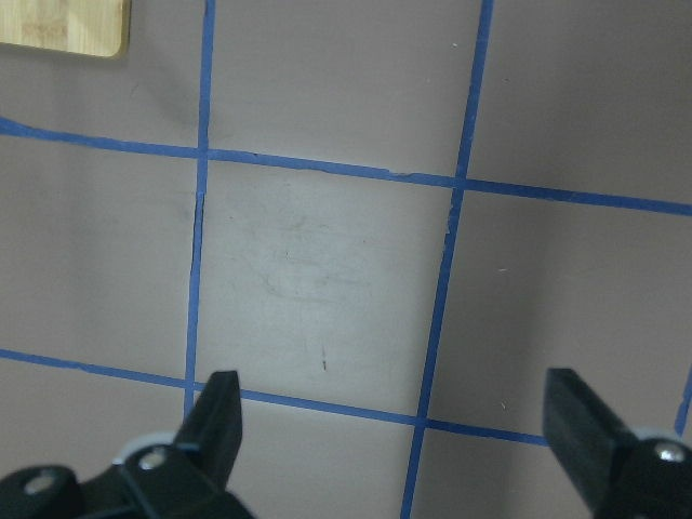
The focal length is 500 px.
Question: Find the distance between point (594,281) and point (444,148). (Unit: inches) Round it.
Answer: 7 in

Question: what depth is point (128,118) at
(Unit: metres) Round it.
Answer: 0.48 m

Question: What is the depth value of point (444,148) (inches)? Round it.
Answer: 18 in

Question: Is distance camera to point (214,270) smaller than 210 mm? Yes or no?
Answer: no

